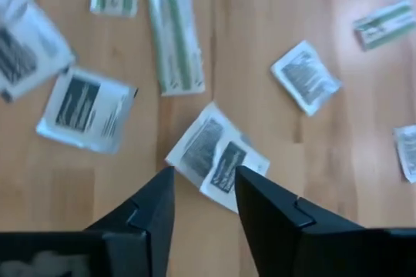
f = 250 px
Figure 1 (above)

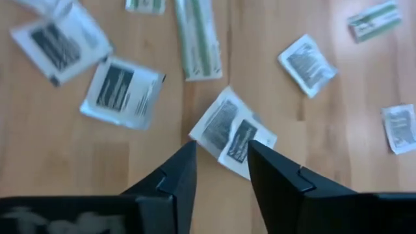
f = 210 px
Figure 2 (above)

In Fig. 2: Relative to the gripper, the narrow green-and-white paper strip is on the right.
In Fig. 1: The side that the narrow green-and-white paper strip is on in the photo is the right.
